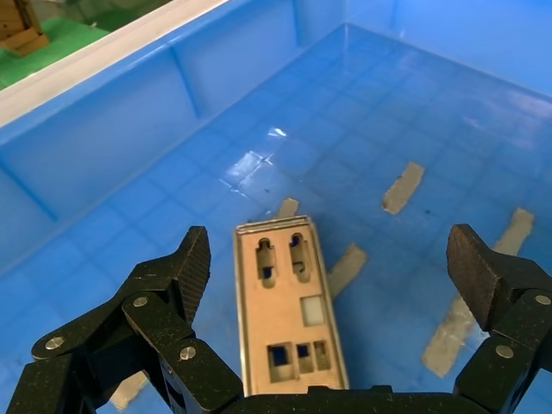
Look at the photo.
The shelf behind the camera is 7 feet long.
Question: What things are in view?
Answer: Blue bin, slotted metal part, tape strips, black gripper jaws

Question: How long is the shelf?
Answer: The shelf is 7 feet long.

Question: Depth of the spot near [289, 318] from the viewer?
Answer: 193 millimetres or so.

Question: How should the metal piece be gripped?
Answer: Close the jaws gently on its two long sides and keep it level.

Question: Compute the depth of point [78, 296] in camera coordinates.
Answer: 236 millimetres.

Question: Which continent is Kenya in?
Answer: Kenya is in Africa.

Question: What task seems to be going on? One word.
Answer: Grasping

